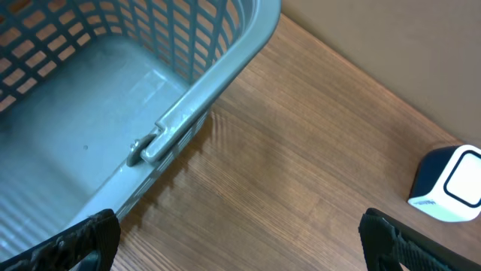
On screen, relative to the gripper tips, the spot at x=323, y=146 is higher.
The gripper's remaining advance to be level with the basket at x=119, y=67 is 13.5in.
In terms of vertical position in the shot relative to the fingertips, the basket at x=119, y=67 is further up.
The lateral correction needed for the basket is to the left.
